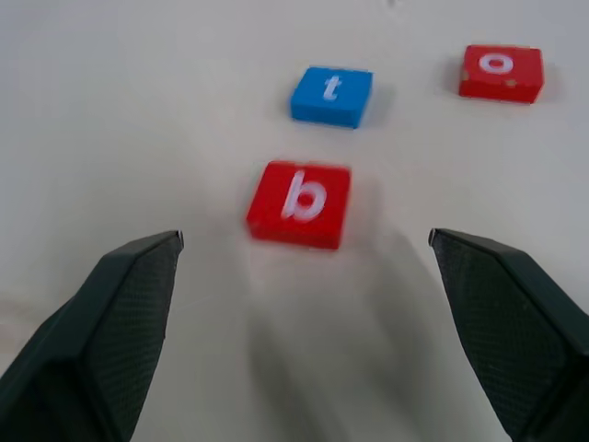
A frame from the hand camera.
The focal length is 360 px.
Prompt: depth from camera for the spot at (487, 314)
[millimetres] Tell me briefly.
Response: Roughly 76 millimeters.

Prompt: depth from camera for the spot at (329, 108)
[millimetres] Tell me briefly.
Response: Roughly 146 millimeters.

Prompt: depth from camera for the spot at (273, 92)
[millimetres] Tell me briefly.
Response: Roughly 180 millimeters.

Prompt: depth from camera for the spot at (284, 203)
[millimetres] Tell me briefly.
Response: Roughly 120 millimeters.

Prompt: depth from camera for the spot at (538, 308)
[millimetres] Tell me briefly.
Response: Roughly 62 millimeters.

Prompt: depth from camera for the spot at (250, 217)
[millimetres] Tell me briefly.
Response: Roughly 119 millimeters.

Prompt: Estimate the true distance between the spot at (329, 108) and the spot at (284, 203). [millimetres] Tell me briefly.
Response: The distance is about 51 millimeters.

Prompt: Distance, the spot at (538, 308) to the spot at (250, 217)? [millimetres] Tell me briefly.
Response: Approximately 82 millimeters.

